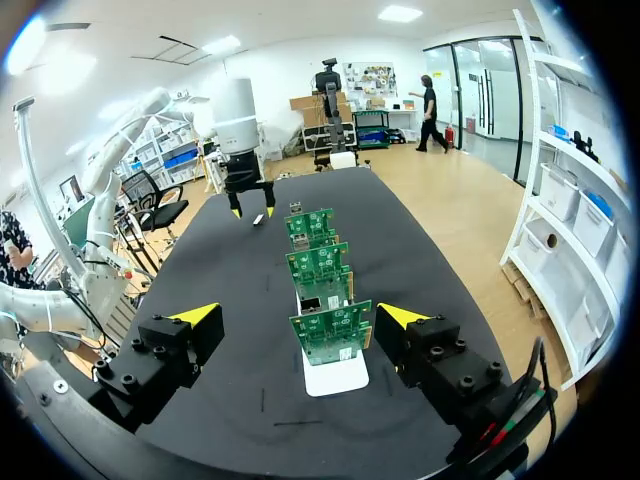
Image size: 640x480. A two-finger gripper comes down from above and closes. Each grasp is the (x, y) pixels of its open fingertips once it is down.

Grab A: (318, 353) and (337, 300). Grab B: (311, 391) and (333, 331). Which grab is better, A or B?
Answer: A

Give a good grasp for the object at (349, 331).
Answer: [[282, 334], [379, 311]]

